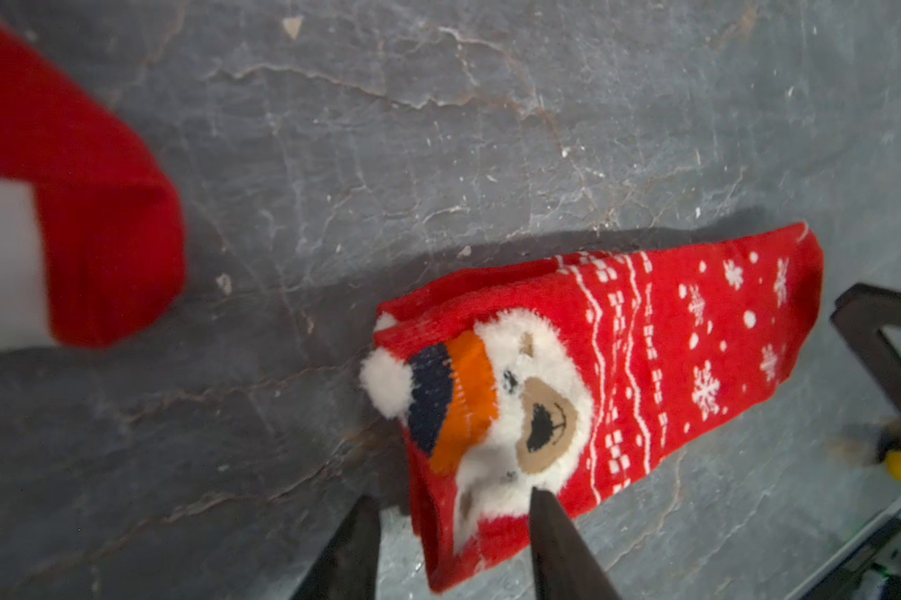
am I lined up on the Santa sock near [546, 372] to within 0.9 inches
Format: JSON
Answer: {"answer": false}
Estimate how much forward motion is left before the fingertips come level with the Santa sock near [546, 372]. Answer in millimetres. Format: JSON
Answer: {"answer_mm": 24}
